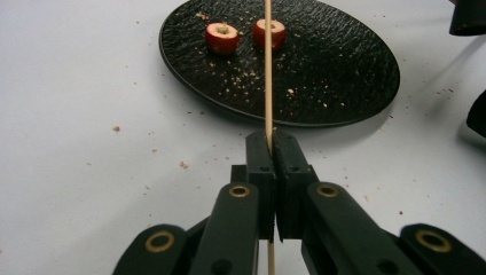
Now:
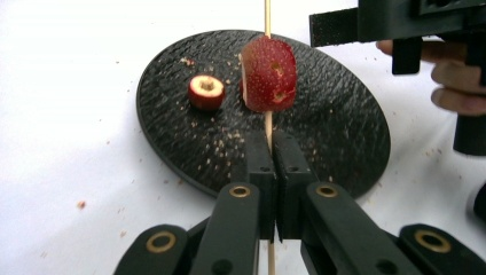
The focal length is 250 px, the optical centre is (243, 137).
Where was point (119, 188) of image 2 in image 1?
[148, 117]
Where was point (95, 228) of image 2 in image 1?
[130, 146]
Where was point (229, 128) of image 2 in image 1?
[245, 69]
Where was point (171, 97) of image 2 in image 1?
[190, 44]
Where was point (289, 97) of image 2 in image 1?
moved
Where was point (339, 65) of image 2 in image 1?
[347, 16]
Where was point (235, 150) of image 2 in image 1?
[251, 85]
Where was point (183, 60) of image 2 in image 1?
[199, 14]
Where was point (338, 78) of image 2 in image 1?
[347, 27]
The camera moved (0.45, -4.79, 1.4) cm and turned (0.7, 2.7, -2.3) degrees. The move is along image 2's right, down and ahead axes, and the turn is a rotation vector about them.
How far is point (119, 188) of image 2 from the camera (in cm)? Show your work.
Match in image 1: (148, 117)
Lens distortion: small
Corrected for the turn = (148, 117) rotated by (-0.7, -2.7, 2.3) degrees = (135, 116)
Disparity in y = 116 - 188 = -72 px
Pixels from centre = 116 - 137 = -21 px
Depth = (focal length · move down - pixels from centre · move ahead) / disparity = (250 · (-4.79) - (-21) · 1.4) / (-72) = (-1197.5 - (-29.4)) / (-72) = -1168.1 / (-72) = 16.2 cm
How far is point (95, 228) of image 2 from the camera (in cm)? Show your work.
Match in image 1: (130, 146)
Lens distortion: small
Corrected for the turn = (130, 146) rotated by (-0.7, -2.7, 2.3) degrees = (115, 144)
Disparity in y = 144 - 228 = -84 px
Pixels from centre = 144 - 137 = 7 px
Depth = (focal length · move down - pixels from centre · move ahead) / disparity = (250 · (-4.79) - 7 · 1.4) / (-84) = (-1197.5 - 9.8) / (-84) = -1207.3 / (-84) = 14.4 cm
